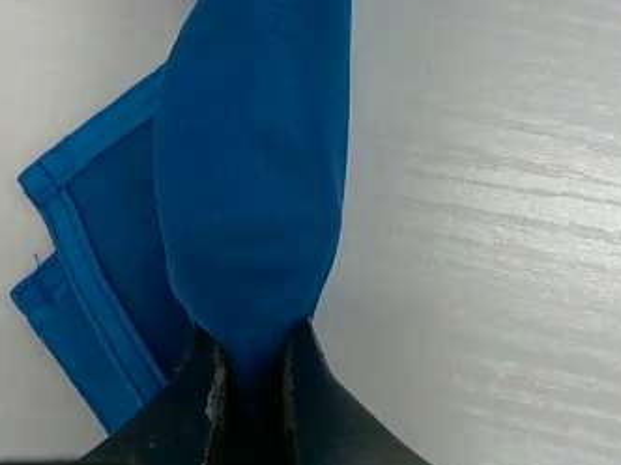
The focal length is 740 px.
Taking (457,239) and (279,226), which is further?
(457,239)

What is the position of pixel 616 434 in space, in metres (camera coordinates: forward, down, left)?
(0.152, 0.041, -0.062)

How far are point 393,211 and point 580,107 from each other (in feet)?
0.147

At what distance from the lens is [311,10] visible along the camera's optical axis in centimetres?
13.5

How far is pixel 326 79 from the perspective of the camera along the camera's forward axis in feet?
0.449

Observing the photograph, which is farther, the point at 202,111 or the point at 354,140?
the point at 354,140

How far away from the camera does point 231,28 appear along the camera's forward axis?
0.130 metres

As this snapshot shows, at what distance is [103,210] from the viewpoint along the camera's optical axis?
0.163 meters

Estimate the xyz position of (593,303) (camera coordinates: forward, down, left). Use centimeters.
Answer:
(15.5, 1.5, -5.8)

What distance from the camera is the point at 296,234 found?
0.424 feet

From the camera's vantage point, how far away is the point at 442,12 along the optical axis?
163 mm

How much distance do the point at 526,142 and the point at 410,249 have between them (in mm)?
33

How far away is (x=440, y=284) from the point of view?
0.158 m

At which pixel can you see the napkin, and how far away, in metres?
(259, 148), 0.129 metres

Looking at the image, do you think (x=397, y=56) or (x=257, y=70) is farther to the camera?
(x=397, y=56)

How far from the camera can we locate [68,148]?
6.54 inches

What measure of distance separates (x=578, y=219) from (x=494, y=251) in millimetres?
18

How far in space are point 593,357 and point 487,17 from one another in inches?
2.98
